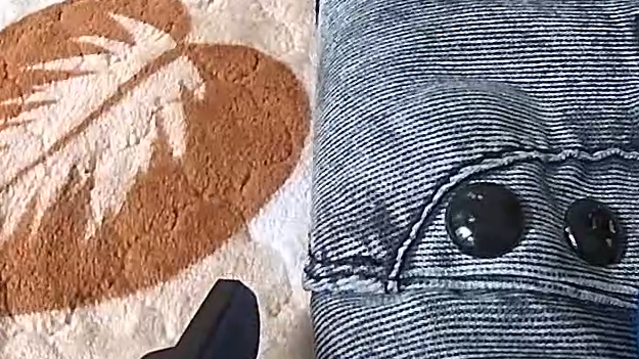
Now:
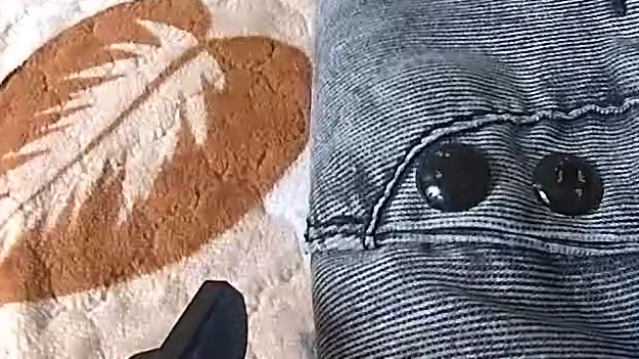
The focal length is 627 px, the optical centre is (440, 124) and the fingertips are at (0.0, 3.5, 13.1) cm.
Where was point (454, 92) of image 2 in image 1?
[482, 126]
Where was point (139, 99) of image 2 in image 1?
[110, 101]
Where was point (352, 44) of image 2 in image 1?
[366, 65]
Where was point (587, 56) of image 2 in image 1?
[611, 96]
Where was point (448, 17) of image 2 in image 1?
[470, 42]
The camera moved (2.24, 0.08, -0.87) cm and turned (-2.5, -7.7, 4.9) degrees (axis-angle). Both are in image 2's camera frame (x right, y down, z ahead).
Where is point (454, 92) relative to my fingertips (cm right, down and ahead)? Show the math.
Same point in image 1: (482, 126)
Lens distortion: small
With the camera's turn undone = (482, 126) rotated by (2.5, 7.7, -4.9) degrees = (567, 91)
Parallax in x = 567 − 454 = 113 px
Pixels from centre = 567 − 440 = 127 px
Depth = (focal length × move right − pixels from centre × move ahead) / parallax = (627 × 2.24 − 127 × (-0.87)) / 113 = (1404.48 − (-110.49)) / 113 = 1514.97 / 113 = 13.4 cm
Right of the camera = (x − centre x) × depth / focal length = (454 − 440) × 13.4 / 627 = 0.3 cm
Down from the camera = (y − centre y) × depth / focal length = (92 − 124) × 13.4 / 627 = -0.7 cm
Offset = (right, down, depth) − fingertips = (0.3, -0.7, 13.4) − (0.0, 3.5, 13.1) = (0.3, -4.2, 0.3) cm
Between the fingers? no
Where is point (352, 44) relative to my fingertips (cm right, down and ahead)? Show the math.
Same point in image 1: (366, 65)
Lens distortion: small
With the camera's turn undone = (366, 65) rotated by (2.5, 7.7, -4.9) degrees = (444, 41)
Parallax in x = 444 − 352 = 92 px
Pixels from centre = 444 − 440 = 4 px
Depth = (focal length × move right − pixels from centre × move ahead) / parallax = (627 × 2.24 − 4 × (-0.87)) / 92 = (1404.48 − (-3.48)) / 92 = 1407.96 / 92 = 15.3 cm
Right of the camera = (x − centre x) × depth / focal length = (352 − 440) × 15.3 / 627 = -2.1 cm
Down from the camera = (y − centre y) × depth / focal length = (44 − 124) × 15.3 / 627 = -2.0 cm
Offset = (right, down, depth) − fingertips = (-2.1, -2.0, 15.3) − (0.0, 3.5, 13.1) = (-2.1, -5.5, 2.2) cm
Between the fingers? no
